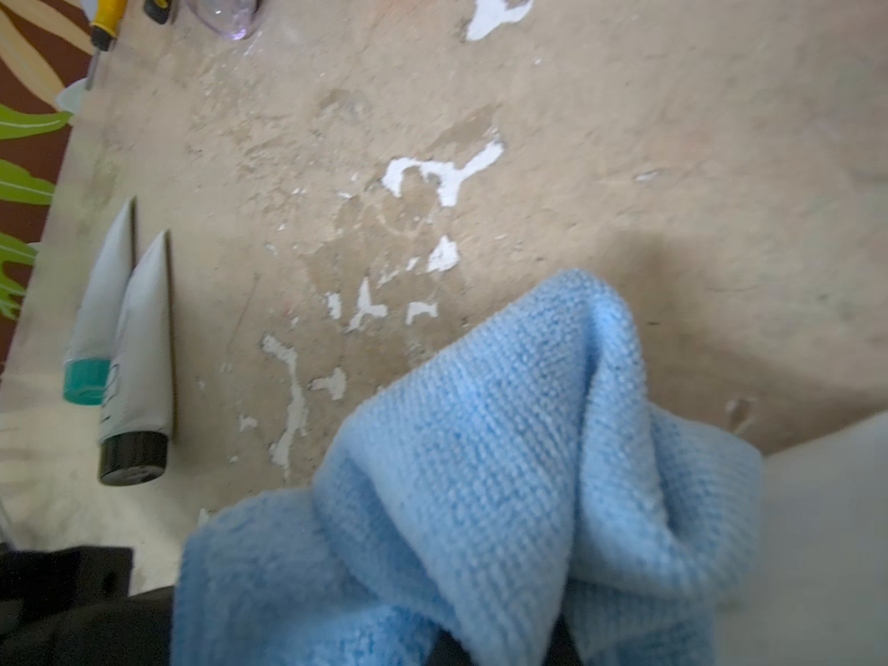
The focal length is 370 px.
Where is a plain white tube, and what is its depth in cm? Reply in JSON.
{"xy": [136, 408], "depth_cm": 21.1}
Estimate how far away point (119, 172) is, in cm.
33.9
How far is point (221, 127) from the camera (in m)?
0.257
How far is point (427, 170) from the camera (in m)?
0.162
